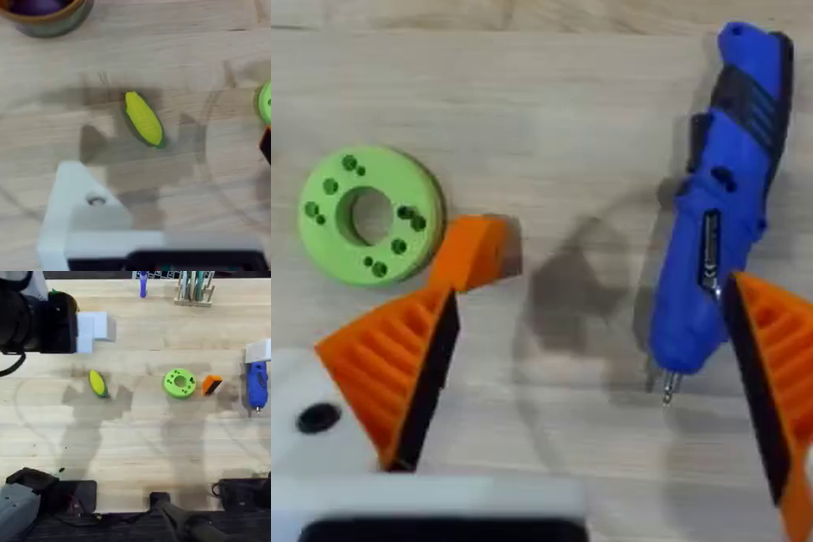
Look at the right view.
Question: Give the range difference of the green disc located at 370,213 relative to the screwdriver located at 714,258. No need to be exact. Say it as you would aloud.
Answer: seventy millimetres

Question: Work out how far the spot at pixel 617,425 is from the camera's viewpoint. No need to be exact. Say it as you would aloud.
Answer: three hundred seventy-nine millimetres

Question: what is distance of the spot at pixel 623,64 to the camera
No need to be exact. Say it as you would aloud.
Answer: three hundred sixty-four millimetres

